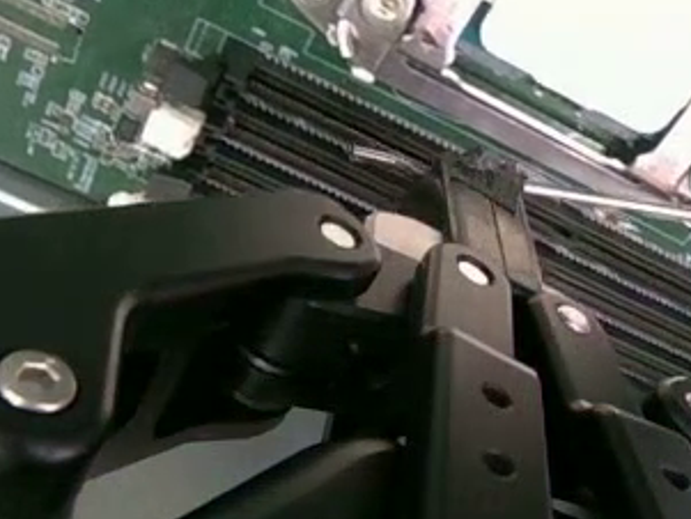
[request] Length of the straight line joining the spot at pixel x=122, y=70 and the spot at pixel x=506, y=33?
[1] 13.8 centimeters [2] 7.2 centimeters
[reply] 2
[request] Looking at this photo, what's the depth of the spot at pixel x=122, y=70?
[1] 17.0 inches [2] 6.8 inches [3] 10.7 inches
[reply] 2
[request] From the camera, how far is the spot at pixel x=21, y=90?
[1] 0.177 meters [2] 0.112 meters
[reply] 1
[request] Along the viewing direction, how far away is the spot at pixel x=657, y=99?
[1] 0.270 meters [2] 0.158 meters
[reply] 2
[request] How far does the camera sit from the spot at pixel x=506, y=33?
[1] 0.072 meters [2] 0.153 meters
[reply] 2
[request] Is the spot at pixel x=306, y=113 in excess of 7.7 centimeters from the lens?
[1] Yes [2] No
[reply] 1
